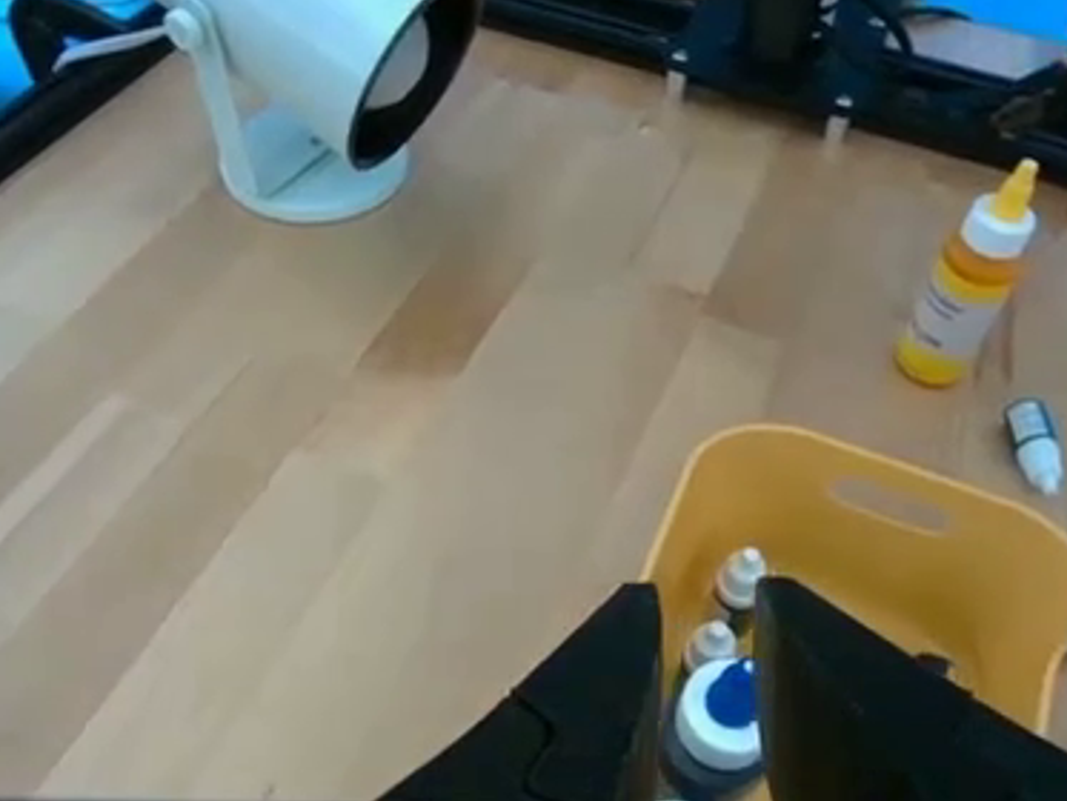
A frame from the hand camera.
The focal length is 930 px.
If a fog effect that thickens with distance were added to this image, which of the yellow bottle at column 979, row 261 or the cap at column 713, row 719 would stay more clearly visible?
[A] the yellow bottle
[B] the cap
B
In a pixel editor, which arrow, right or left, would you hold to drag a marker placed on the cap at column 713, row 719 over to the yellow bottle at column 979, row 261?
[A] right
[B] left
A
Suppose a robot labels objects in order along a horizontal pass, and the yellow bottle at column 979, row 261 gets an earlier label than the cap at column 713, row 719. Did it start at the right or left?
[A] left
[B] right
B
